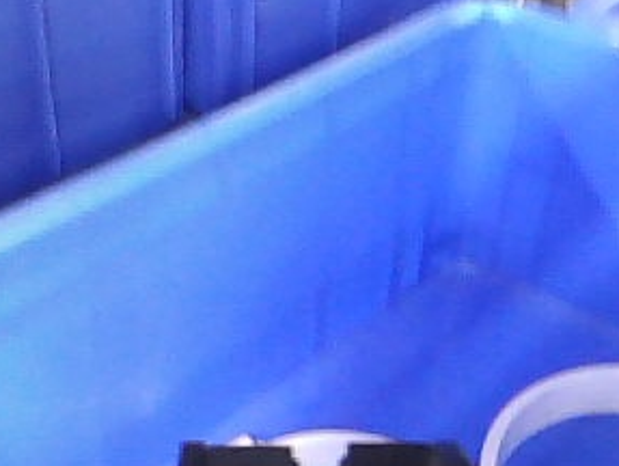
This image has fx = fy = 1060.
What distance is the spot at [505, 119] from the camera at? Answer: The depth is 57.7 centimetres.
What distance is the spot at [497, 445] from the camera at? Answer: The depth is 49.4 centimetres.
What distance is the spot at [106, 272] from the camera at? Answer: The depth is 40.8 centimetres.
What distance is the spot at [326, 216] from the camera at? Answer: The depth is 51.6 centimetres.
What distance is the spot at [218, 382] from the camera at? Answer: The depth is 49.4 centimetres.
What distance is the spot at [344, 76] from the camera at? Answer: The depth is 48.9 centimetres.
